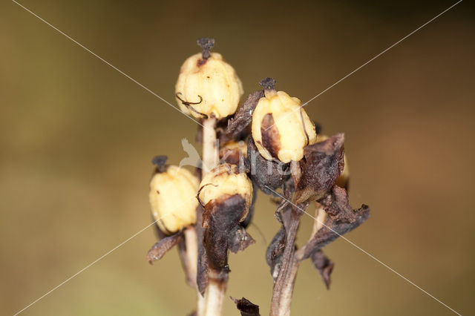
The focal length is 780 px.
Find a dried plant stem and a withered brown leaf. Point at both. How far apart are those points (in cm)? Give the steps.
Dried plant stem: pixel (192, 262), depth ≈ 9.7 cm
Withered brown leaf: pixel (336, 219), depth ≈ 8.9 cm
Offset in the image plane ≈ 1.8 cm
Depth offset = 9.7 - 8.9 = 0.8 cm
Straight-line distance = √(offset in the image plane² + depth offset²) = √(1.8² + 0.8²) = 2.0 cm
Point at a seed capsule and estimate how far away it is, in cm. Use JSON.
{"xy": [281, 125], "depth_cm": 8.3}
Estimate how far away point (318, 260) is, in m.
0.100
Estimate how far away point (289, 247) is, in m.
0.088
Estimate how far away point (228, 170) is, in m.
0.086
